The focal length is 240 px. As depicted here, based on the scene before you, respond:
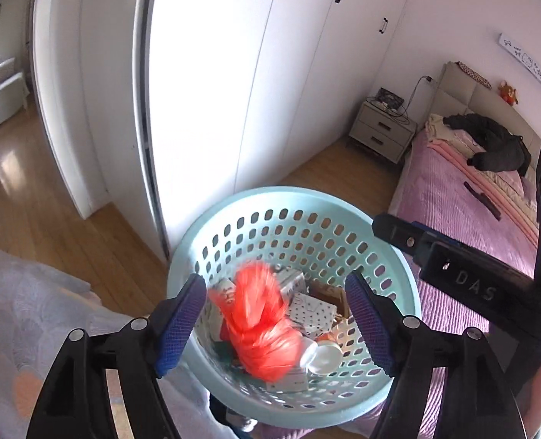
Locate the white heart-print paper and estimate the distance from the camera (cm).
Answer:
[310, 313], 28.2 cm

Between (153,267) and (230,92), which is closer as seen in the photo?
(230,92)

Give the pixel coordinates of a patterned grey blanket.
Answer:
(14, 327)

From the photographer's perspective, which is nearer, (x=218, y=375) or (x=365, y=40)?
(x=218, y=375)

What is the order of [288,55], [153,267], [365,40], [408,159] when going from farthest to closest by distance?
[408,159]
[365,40]
[153,267]
[288,55]

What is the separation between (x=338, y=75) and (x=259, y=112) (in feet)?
2.124

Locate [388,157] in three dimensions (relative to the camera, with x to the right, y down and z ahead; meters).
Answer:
(0.934, -0.489, 1.665)

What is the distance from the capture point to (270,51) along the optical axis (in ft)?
1.873

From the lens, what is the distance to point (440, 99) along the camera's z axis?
128.5cm

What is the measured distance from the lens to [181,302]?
87 millimetres

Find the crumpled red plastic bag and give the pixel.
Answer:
(261,330)

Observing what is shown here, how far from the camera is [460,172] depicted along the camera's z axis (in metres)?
1.020

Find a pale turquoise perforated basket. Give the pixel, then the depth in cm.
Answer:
(300, 207), 27.7 cm

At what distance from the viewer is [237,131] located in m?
0.711

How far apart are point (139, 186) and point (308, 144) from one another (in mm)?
1014

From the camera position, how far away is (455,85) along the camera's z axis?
3.780 feet

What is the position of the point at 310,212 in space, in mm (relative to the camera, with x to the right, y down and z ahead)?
(47, -8, 281)

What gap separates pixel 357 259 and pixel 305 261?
0.259 ft

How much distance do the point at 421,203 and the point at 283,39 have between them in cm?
70.5

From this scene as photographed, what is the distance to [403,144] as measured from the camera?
1537 millimetres

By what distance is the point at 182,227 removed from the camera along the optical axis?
777mm
